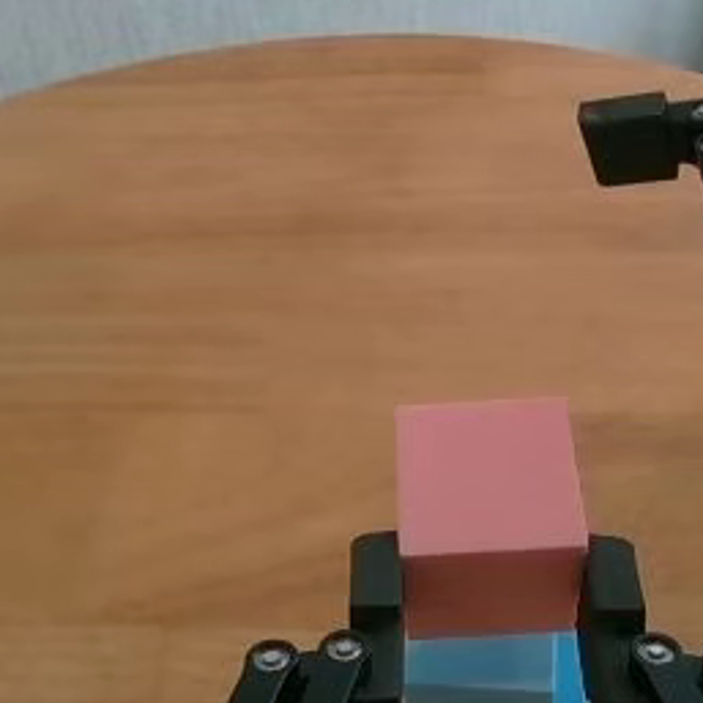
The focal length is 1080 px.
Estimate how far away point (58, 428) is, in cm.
34.3
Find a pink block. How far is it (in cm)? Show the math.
Pixel: (496, 537)
Edges: (488, 404), (497, 633)
Apparent size = √((497 − 488)² + (633 − 404)²) = 229 px
Physical size ≈ 3.8 cm
Distance from the camera = focal length × physical size / apparent size = 1080 × 3.8 / 229 = 17.9 cm
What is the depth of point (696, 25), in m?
1.452
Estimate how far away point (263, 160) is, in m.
0.441
